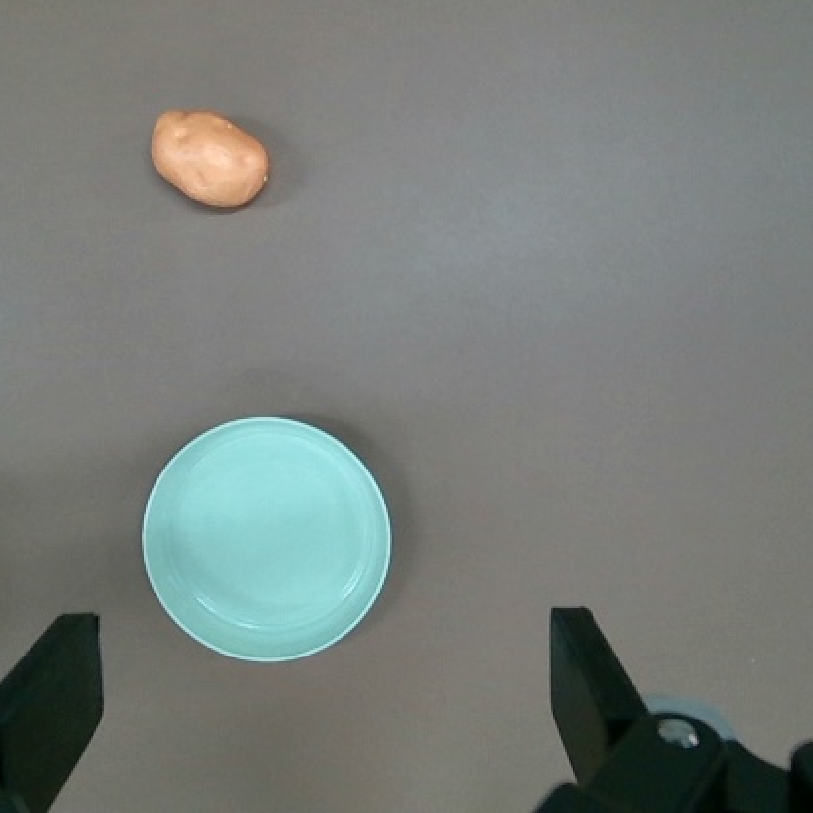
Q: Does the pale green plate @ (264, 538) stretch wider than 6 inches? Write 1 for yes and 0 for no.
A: 1
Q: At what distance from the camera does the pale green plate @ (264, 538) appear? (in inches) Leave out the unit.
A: 25
